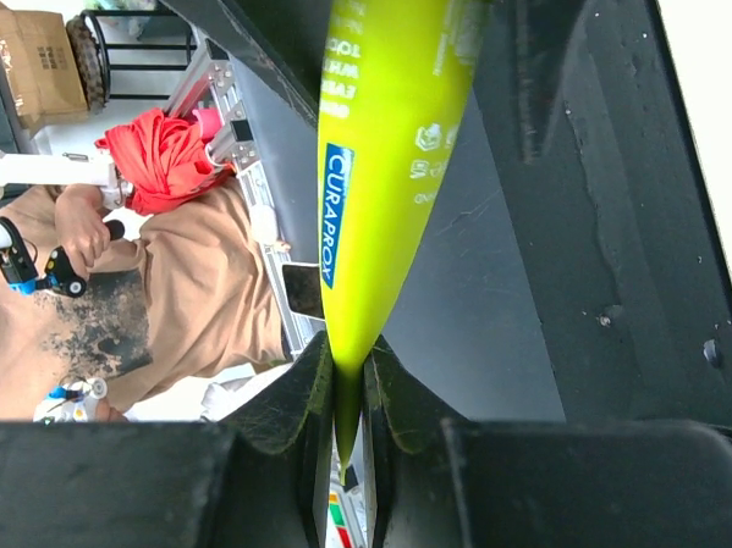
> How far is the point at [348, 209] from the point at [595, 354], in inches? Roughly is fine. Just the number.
13
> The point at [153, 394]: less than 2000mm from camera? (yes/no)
yes
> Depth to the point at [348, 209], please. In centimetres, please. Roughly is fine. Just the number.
10
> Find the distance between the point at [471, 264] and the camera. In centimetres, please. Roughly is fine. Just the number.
44
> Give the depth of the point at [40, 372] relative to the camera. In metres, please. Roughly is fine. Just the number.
0.82
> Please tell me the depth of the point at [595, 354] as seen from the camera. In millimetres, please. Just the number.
372
